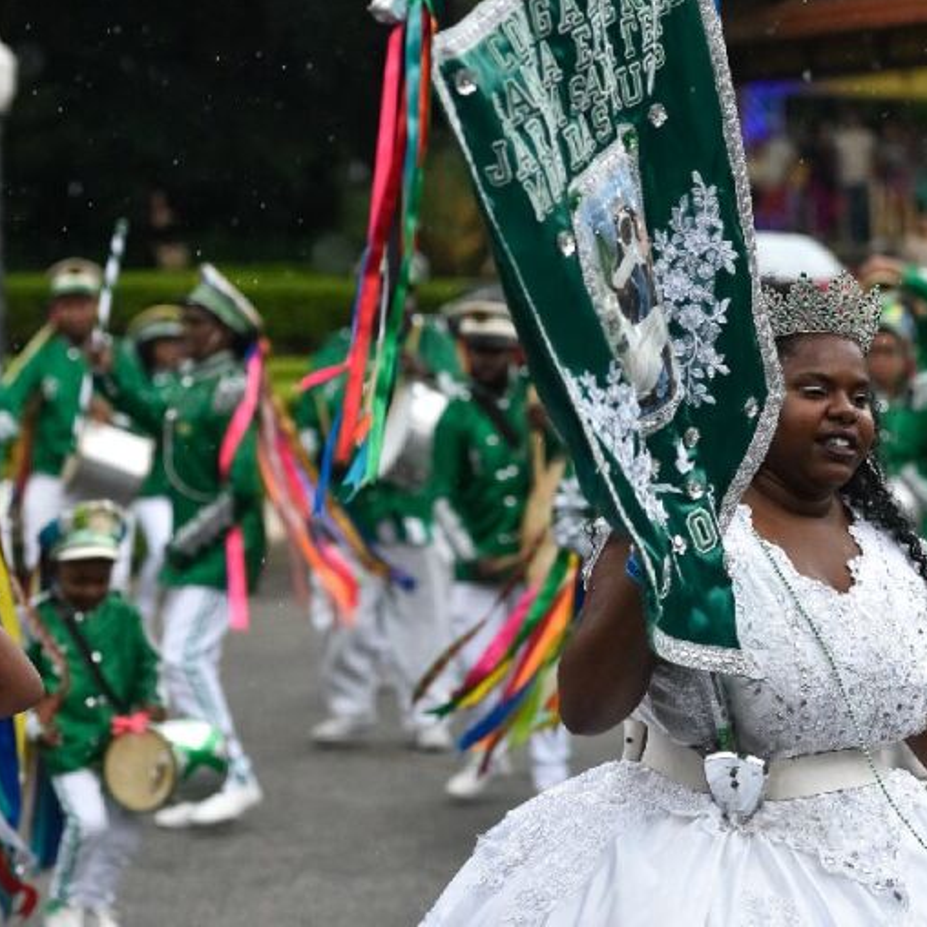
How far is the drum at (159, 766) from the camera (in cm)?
721.9
